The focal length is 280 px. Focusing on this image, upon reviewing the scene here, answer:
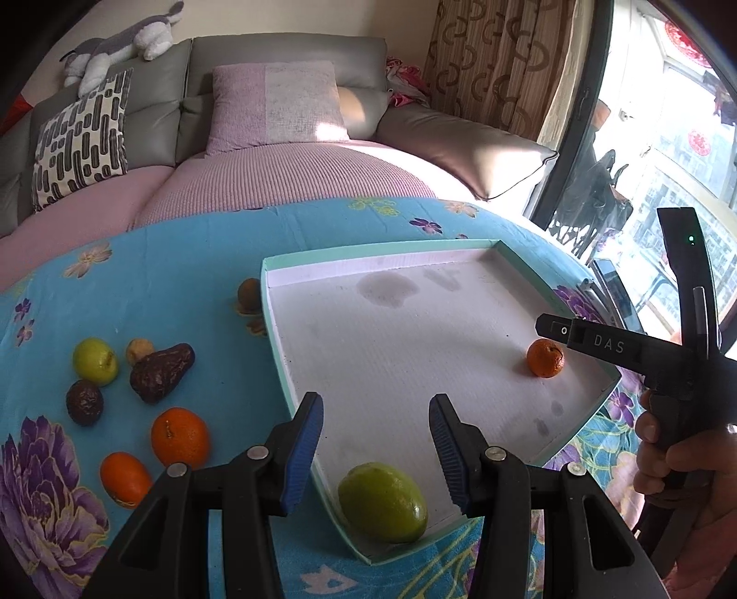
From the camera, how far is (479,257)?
332 mm

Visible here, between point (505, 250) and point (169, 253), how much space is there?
0.41 meters

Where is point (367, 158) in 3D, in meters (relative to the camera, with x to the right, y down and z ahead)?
(-0.013, -0.376, 0.559)

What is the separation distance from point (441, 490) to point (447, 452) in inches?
3.25

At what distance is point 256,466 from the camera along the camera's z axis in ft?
0.21

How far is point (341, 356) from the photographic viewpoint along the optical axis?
20.3cm

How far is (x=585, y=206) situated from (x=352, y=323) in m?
1.40

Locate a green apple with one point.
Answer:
(96, 361)

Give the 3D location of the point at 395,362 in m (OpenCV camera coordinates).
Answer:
(0.016, 0.028, 0.208)

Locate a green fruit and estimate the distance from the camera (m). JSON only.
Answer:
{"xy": [383, 502], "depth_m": 0.112}

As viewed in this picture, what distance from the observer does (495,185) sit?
569mm

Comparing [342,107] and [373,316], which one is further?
[342,107]

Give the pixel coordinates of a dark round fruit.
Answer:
[84,402]

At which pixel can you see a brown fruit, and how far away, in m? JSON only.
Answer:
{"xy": [249, 295], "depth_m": 0.218}

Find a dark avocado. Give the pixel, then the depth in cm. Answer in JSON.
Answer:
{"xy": [160, 371], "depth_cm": 14.4}

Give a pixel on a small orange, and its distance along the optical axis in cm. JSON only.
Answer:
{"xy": [545, 358], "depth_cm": 20.6}

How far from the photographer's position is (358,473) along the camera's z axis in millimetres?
123

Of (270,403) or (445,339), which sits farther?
(445,339)

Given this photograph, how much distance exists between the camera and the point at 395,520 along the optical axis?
109 millimetres

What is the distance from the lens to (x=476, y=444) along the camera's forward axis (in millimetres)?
81

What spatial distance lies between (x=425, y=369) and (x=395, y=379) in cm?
2.6

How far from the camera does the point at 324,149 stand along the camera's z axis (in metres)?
0.57

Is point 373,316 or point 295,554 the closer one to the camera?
point 295,554
